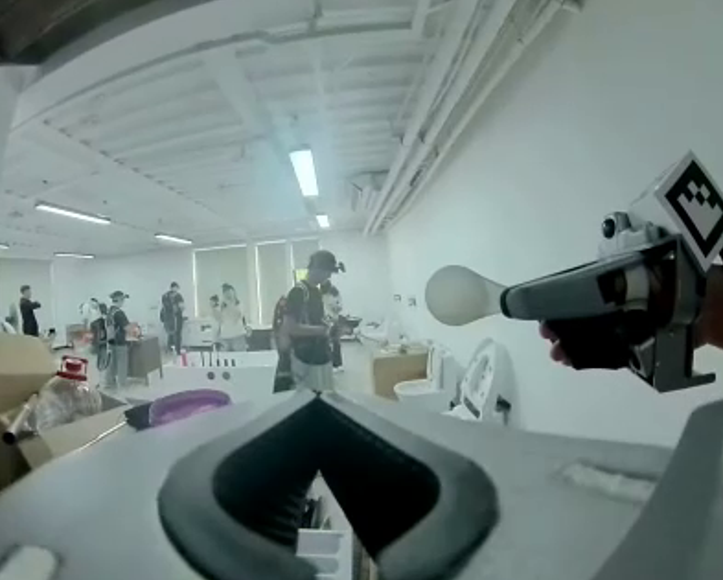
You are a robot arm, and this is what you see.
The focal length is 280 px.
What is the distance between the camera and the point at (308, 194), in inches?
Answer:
118.2
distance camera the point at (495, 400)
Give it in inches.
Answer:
70.8
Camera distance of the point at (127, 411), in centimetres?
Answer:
64.3
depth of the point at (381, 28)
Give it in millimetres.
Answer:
879
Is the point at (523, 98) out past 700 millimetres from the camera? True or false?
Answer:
true
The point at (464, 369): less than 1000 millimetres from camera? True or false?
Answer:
false
